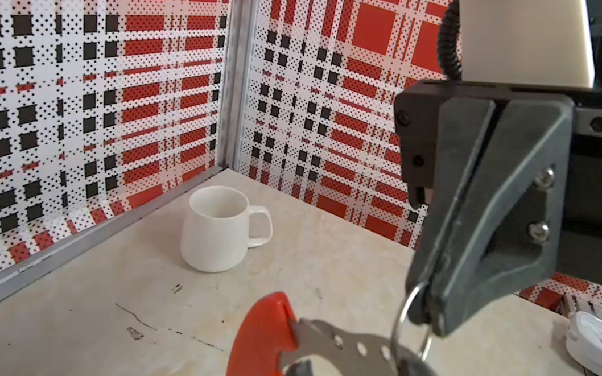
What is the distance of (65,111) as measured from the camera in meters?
0.55

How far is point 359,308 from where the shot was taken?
562mm

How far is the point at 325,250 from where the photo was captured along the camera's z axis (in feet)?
2.17

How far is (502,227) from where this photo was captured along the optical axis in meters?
0.14

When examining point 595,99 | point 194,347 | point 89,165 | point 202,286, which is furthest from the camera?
point 89,165

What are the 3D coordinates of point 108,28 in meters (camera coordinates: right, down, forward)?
(-0.252, -0.202, 0.546)

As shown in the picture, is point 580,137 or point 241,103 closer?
point 580,137

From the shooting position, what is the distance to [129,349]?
467 mm

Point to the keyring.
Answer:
(398,324)

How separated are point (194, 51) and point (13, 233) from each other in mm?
362

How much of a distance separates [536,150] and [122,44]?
23.37 inches

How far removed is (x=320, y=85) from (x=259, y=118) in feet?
0.52

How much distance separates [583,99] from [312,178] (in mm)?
697

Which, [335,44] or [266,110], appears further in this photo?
[266,110]

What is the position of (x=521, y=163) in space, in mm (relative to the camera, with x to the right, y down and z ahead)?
(70, -7, 113)

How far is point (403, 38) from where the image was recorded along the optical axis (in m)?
0.64

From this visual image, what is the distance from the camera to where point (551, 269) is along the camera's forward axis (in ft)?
0.46

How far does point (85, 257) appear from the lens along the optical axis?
568 mm

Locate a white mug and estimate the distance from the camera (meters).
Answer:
(217,230), 0.544 meters
